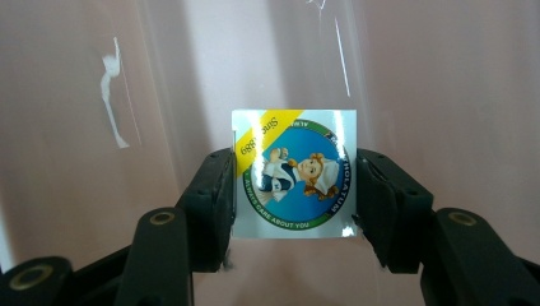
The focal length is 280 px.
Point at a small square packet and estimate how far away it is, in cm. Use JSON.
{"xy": [294, 143], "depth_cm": 9.9}
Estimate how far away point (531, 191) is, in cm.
20.7
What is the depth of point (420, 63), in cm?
19.5
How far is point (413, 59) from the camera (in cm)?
19.4
